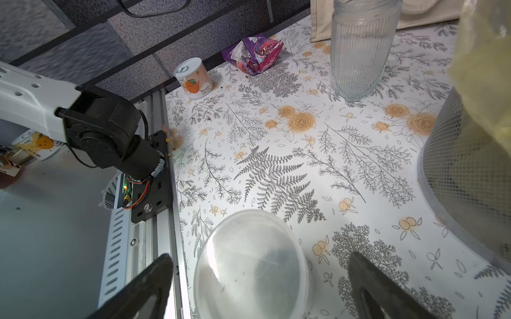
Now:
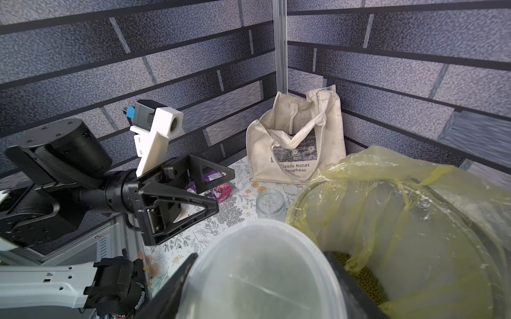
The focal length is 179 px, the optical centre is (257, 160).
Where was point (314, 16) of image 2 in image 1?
out of view
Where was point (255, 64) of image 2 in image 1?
out of view
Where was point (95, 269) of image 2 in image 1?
[78, 92]
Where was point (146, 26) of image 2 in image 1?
out of view
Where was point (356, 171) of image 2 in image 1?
out of view
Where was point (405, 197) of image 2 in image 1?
out of view
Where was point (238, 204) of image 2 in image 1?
[291, 69]
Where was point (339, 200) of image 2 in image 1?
out of view
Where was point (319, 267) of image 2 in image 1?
moved
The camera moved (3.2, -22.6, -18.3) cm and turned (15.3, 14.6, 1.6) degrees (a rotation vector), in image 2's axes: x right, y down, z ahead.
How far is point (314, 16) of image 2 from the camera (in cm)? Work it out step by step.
In image 1: out of view, so can't triangulate
Depth ~ 56.7 cm
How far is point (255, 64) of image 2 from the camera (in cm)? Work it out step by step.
In image 1: out of view, so can't triangulate
Depth ~ 69.2 cm
